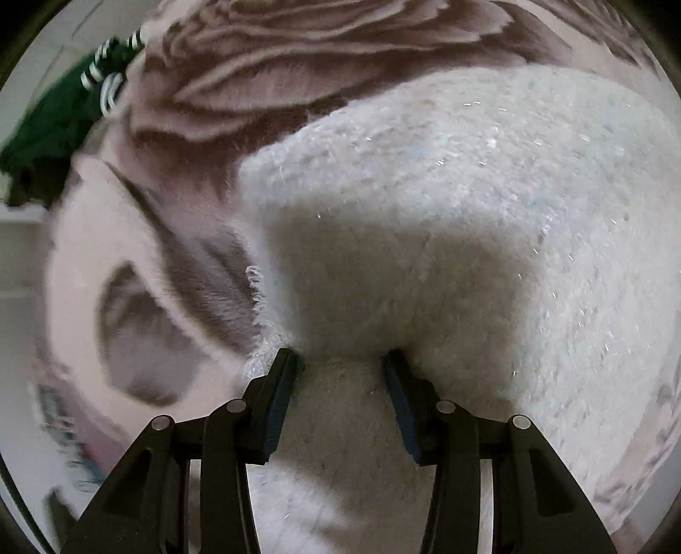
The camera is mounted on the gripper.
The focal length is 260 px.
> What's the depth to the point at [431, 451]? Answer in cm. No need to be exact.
It's about 6 centimeters away.
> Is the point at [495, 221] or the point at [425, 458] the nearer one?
The point at [425, 458] is the nearer one.
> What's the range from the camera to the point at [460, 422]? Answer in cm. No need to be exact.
The camera is 6 centimeters from the point at [460, 422].
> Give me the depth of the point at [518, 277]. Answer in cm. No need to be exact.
I'd say 9 centimeters.
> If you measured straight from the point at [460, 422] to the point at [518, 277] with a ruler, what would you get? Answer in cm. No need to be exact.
6 centimeters
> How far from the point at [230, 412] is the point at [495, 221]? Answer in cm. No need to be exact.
Just about 12 centimeters.
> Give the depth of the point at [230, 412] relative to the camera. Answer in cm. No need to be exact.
It's roughly 7 centimeters from the lens.
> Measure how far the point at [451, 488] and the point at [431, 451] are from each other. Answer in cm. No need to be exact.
Somewhere around 2 centimeters.
